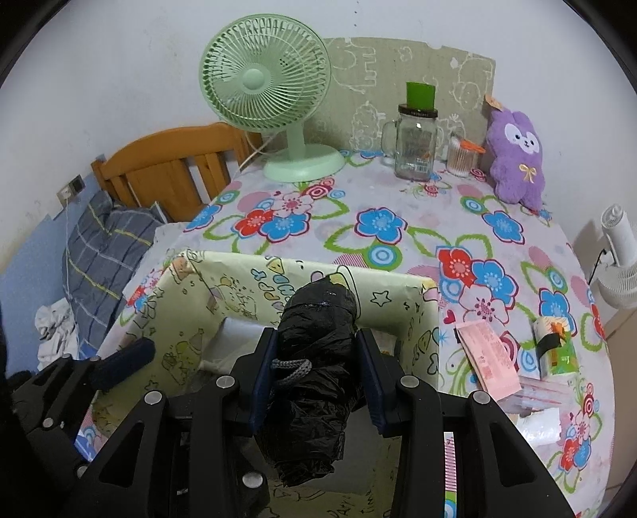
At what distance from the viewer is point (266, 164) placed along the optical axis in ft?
1.571

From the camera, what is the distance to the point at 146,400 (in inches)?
2.32

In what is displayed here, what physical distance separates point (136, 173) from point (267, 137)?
0.601 meters

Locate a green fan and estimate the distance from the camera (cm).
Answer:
(267,80), 26.2 cm

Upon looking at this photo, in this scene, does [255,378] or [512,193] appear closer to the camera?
[255,378]

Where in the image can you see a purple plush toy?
(516, 155)

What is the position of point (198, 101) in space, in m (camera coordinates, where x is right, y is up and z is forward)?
(-0.324, 0.472, 0.494)

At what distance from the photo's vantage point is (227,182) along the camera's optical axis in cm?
68.0

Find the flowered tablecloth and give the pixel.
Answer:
(398, 199)

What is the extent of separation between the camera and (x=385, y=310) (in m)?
0.161

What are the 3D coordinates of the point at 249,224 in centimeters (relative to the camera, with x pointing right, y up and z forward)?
(-10.3, 7.4, 36.2)

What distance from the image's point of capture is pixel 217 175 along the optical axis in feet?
2.143

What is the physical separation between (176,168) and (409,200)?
0.720 meters

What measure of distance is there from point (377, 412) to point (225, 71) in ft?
1.390

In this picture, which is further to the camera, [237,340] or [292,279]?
[237,340]

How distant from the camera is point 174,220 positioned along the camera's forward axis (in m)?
0.853

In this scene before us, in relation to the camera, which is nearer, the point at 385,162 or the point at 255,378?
the point at 255,378

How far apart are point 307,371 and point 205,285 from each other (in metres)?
0.145

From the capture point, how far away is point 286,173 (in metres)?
0.440

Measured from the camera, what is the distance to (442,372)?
0.614ft
